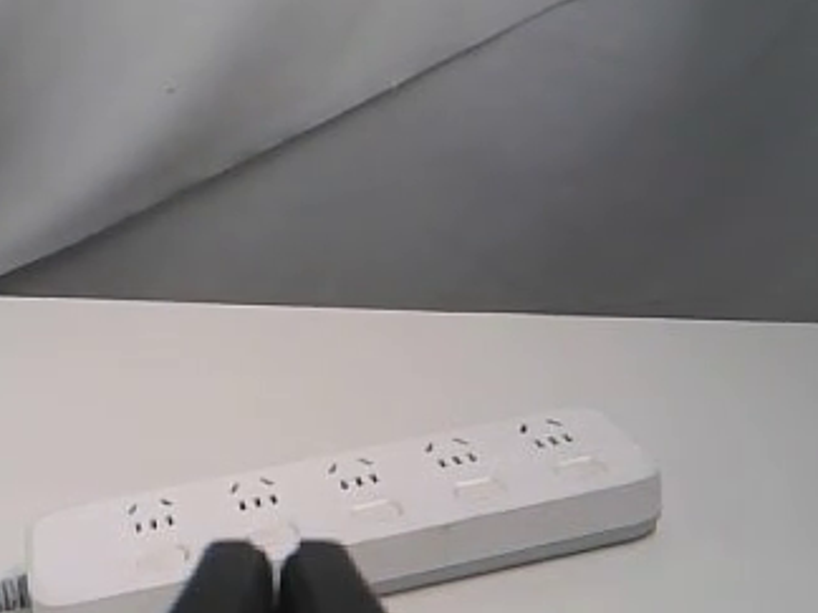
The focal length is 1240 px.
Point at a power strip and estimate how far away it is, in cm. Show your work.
Location: (448, 505)
Opposite edges: (32, 594), (648, 459)
Size in the image = √((648 - 32)² + (594 - 459)²) = 631 px
Actual size ≈ 23.7 cm
Depth = focal length · actual size / size in the image = 1240 · 23.7 / 631 = 46.6 cm
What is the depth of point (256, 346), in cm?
69.1
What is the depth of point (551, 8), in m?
0.820
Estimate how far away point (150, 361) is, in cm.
68.4
